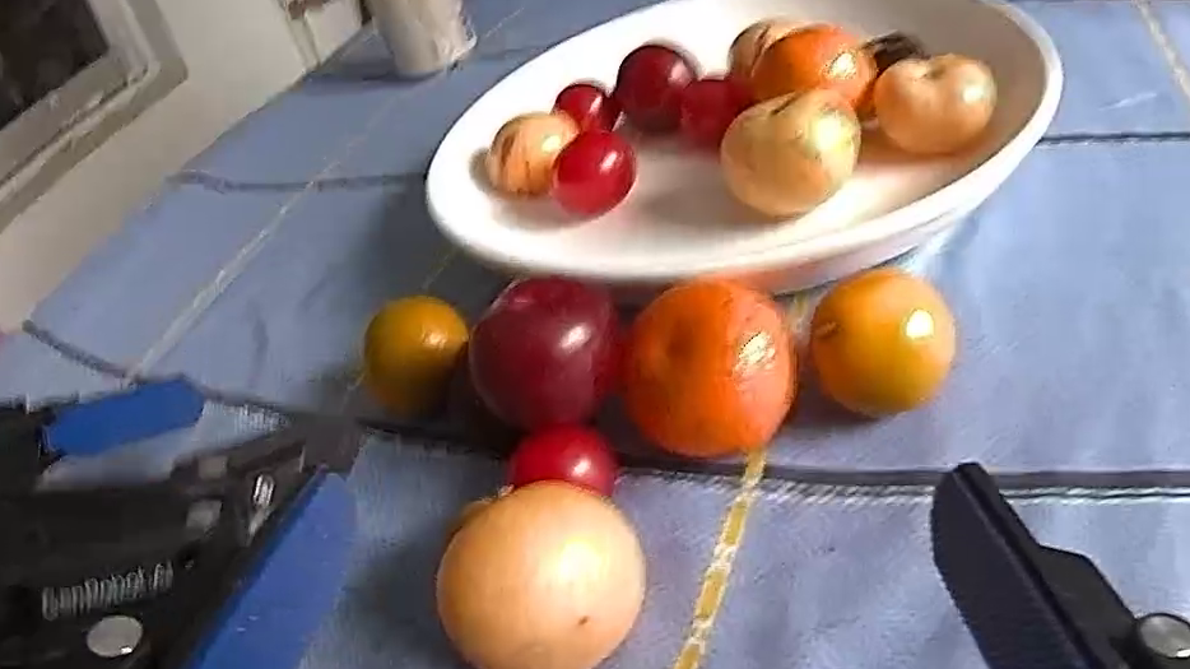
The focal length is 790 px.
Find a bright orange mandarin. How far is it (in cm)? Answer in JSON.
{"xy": [712, 348], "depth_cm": 18.7}
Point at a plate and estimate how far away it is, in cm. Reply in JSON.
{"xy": [677, 227], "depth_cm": 28.3}
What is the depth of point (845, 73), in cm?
27.6
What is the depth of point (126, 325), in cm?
37.2
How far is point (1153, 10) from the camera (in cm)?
34.5
